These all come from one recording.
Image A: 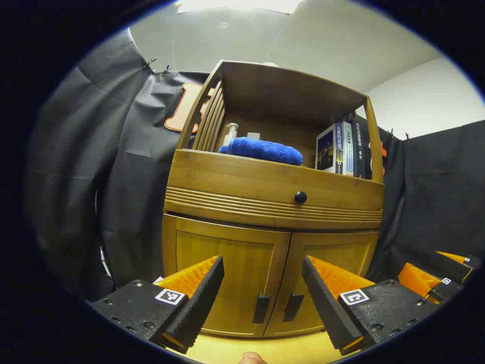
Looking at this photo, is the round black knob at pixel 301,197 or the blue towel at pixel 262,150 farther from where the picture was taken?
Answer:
The blue towel
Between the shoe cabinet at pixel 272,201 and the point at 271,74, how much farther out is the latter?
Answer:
0.149 m
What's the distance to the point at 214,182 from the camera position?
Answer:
0.307 m
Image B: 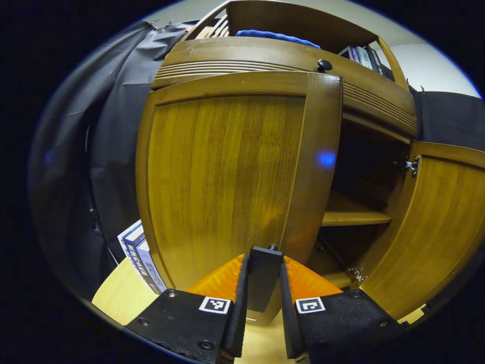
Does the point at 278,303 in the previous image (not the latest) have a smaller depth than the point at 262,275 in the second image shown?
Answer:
No
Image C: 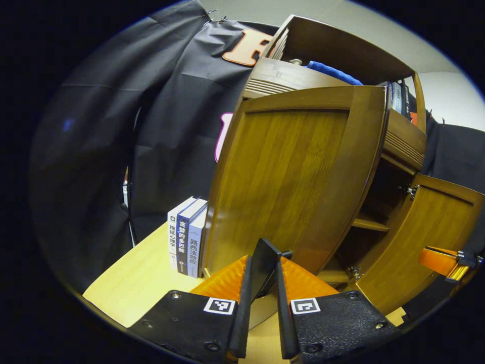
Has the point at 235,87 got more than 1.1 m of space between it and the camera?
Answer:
No
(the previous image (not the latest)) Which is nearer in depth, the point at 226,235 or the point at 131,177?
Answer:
The point at 226,235
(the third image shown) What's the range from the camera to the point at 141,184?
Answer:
0.580 m
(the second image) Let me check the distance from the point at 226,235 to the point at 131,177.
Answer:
0.541 m
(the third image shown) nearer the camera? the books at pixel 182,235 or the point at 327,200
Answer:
The point at 327,200
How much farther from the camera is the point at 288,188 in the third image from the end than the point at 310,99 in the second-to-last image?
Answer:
0.198 m
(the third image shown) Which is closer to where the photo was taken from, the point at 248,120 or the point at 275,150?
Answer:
The point at 275,150
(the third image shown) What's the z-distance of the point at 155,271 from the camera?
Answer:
0.400 m
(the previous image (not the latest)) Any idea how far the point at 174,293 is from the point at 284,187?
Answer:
0.123 m
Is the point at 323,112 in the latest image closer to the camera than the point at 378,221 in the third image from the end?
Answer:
Yes
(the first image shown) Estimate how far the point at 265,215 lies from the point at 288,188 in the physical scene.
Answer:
0.073 m
